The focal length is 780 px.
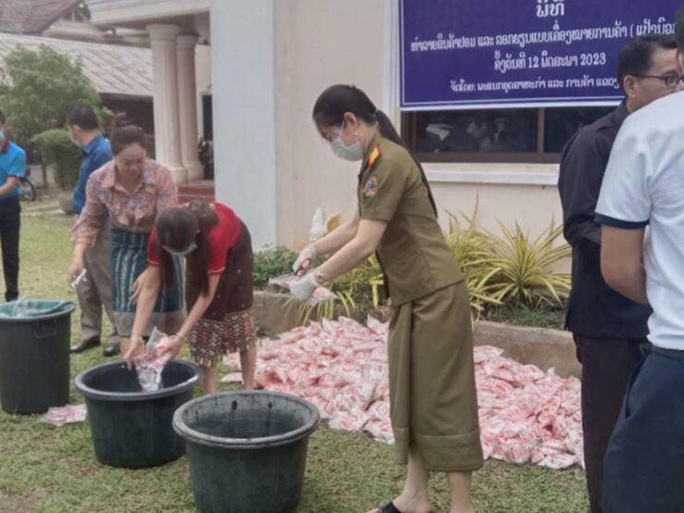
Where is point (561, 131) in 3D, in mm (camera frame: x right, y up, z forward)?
(1596, 910, 5830)

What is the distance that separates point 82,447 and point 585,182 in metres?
2.94

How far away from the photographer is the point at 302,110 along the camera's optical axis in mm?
6788

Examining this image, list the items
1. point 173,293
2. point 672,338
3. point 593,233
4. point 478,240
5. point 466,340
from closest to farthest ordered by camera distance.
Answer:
point 672,338 → point 593,233 → point 466,340 → point 173,293 → point 478,240

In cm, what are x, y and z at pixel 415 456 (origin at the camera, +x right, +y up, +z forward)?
(30, -82, 324)

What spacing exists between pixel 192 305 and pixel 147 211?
88 centimetres

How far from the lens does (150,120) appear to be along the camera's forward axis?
2297cm

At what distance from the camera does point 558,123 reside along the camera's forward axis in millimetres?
5836

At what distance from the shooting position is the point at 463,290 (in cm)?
311

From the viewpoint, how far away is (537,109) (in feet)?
19.3

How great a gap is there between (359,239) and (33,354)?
2511 millimetres

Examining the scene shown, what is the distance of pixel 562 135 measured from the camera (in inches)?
229

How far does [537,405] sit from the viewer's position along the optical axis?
4456 mm

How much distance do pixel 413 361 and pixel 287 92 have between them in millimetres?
4166

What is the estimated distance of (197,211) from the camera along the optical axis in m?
3.88

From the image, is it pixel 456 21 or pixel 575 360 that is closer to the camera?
pixel 575 360

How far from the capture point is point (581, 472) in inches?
152

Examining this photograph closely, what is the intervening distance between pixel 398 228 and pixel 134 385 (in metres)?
1.93

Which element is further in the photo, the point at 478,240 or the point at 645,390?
the point at 478,240

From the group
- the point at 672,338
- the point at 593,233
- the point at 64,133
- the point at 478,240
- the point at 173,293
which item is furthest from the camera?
the point at 64,133

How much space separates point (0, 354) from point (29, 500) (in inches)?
48.6

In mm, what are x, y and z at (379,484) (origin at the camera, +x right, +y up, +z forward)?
(174, -1078, 3713)
